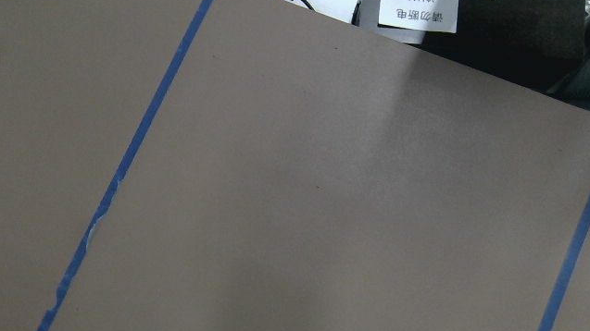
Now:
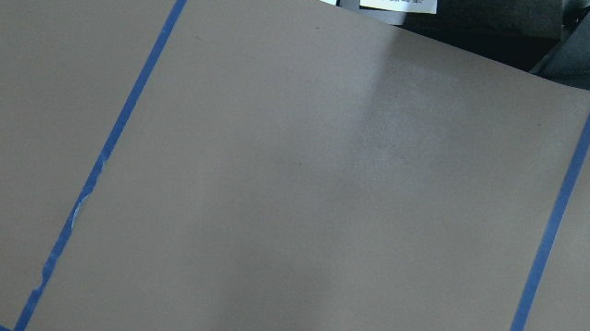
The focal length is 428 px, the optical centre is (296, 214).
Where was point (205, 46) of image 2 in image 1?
[221, 65]
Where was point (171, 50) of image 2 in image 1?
[188, 69]
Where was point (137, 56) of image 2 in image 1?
[153, 75]
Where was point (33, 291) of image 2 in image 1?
[47, 312]
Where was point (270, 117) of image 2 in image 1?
[287, 139]
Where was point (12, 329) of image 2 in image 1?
out of view
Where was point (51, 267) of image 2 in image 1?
[65, 288]
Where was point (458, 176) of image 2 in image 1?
[477, 201]
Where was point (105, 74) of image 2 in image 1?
[120, 92]
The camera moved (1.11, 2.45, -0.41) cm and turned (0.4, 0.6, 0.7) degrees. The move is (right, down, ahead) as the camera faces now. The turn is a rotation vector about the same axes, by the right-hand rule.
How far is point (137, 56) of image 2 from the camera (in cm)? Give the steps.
In image 1: (153, 75)
Lens distortion: small
With the camera's turn undone = (153, 75) rotated by (-0.4, -0.6, -0.7) degrees = (147, 80)
Parallax in y = 80 - 56 = 24 px
Pixels from centre = 80 - 214 = -134 px
Depth = (focal length * move down - pixels from centre * move ahead) / parallax = (428 * 2.45 - (-134) * (-0.41)) / 24 = (1048.6 - 54.94) / 24 = 993.66 / 24 = 41.4 cm
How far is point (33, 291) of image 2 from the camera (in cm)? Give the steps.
In image 1: (47, 312)
Lens distortion: small
With the camera's turn undone = (47, 312) rotated by (-0.4, -0.6, -0.7) degrees = (42, 319)
Parallax in y = 319 - 291 = 28 px
Pixels from centre = 319 - 214 = 105 px
Depth = (focal length * move down - pixels from centre * move ahead) / parallax = (428 * 2.45 - 105 * (-0.41)) / 28 = (1048.6 - (-43.05)) / 28 = 1091.65 / 28 = 39.0 cm
